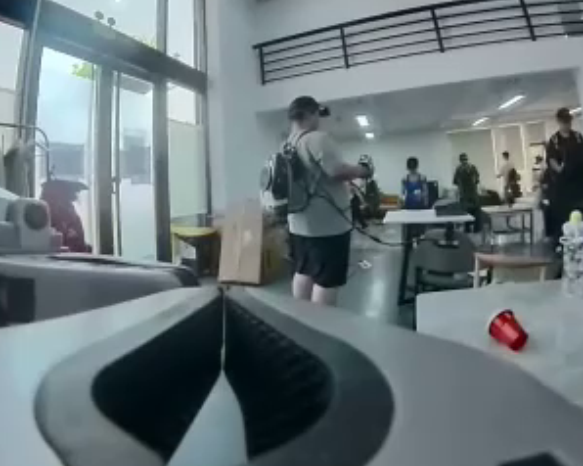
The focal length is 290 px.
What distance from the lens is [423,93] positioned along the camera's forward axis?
14.110 feet

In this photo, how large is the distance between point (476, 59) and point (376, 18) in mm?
1679

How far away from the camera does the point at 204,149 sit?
3859 millimetres

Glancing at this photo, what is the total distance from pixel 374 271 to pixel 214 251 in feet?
6.658

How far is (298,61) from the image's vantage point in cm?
444.7

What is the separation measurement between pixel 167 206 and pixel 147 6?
8.242 feet

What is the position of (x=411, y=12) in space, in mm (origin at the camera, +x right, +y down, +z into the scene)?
(2090, -3267, 3748)

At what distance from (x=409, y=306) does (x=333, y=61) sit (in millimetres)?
3747

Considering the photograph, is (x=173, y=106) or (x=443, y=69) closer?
(x=173, y=106)

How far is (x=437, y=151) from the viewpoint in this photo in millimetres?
6590

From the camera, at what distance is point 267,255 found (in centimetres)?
348.2

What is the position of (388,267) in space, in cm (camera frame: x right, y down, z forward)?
(126.3, 47.2, 401.3)

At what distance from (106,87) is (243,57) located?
2.625m

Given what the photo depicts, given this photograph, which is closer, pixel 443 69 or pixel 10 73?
pixel 10 73

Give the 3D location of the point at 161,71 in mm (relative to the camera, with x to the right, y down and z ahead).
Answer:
(-1481, -1818, 2807)

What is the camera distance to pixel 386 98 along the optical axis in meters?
4.575

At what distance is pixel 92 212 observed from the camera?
2.351 metres

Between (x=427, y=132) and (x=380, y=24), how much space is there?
3261 mm

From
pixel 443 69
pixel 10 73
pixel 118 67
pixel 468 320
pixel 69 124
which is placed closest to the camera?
pixel 468 320

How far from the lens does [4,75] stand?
138.6cm

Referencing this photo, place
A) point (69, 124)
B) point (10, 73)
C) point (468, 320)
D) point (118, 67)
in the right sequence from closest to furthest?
point (468, 320) < point (10, 73) < point (69, 124) < point (118, 67)

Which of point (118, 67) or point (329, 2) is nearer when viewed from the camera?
point (118, 67)

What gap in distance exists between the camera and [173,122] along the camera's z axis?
10.623 ft
